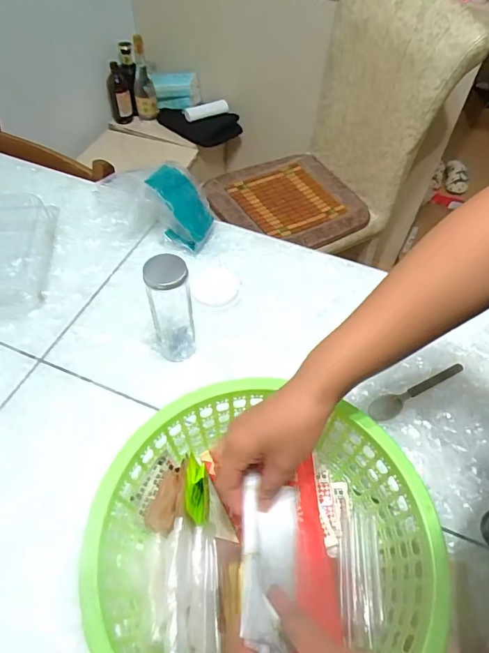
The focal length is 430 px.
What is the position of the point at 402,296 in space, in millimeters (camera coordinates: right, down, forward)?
(131, -25, 358)

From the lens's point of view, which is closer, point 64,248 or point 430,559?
point 430,559

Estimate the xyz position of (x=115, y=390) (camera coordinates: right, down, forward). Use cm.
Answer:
(-17.9, 8.9, 60.1)

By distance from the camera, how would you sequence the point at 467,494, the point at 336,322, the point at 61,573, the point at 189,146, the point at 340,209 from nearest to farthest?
the point at 61,573 → the point at 467,494 → the point at 336,322 → the point at 340,209 → the point at 189,146

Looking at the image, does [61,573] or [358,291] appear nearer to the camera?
[61,573]

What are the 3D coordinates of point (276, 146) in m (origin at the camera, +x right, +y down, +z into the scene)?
(0.132, -0.733, 1.758)

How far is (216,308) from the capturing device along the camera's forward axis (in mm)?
685

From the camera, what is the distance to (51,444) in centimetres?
55.8

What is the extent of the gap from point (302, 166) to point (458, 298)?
45.43 inches

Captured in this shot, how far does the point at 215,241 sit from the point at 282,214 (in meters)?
0.569

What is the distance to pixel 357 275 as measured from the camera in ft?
2.423

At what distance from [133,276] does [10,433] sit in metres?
0.298

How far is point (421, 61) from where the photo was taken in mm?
1005

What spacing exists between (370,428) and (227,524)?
0.621 feet

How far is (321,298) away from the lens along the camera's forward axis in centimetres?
70.4

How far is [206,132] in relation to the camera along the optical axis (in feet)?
4.913

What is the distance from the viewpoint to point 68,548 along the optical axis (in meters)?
0.492

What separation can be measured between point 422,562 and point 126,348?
0.458 metres

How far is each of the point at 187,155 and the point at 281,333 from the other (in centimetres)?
103.7

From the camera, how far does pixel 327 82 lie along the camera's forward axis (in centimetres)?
127.5

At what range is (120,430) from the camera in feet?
1.870

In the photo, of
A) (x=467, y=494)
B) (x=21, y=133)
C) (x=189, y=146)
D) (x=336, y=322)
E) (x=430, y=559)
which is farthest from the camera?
(x=21, y=133)

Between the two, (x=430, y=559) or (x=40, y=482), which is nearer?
(x=430, y=559)
